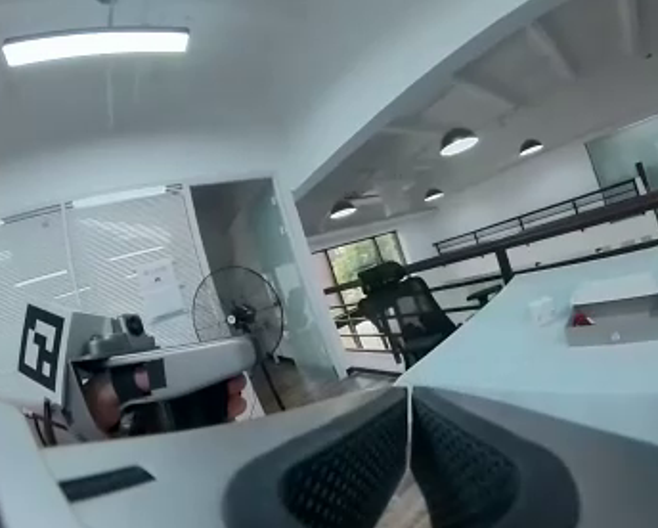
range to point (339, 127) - 2447mm
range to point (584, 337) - 506mm
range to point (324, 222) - 6152mm
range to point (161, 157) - 2659mm
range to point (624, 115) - 3346mm
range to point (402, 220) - 7137mm
